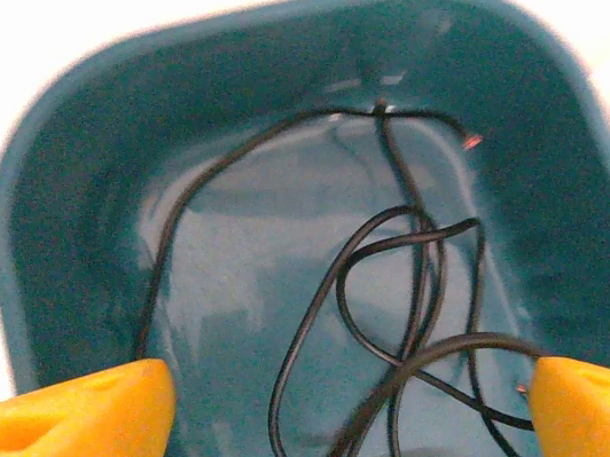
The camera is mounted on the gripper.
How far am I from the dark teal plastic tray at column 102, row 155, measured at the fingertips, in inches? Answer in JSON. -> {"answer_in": 3.8}
